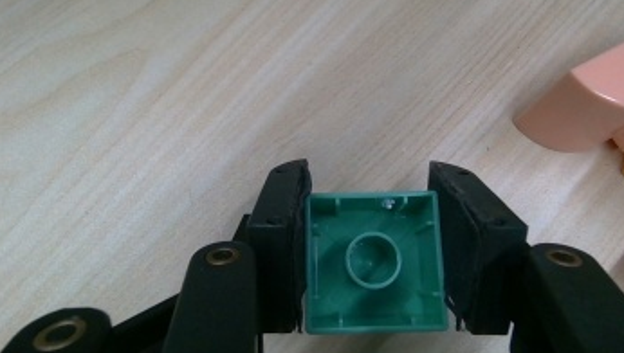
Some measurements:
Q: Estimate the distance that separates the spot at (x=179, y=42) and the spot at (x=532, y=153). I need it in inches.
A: 4.7 inches
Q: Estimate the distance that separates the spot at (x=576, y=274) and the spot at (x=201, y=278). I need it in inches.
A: 2.4 inches
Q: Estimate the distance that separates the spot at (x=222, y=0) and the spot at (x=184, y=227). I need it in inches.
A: 3.1 inches
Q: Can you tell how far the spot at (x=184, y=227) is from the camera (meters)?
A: 0.118 meters
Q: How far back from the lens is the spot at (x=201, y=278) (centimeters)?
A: 6.6 centimeters
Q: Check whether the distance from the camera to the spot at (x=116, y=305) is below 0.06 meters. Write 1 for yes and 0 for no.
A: 0
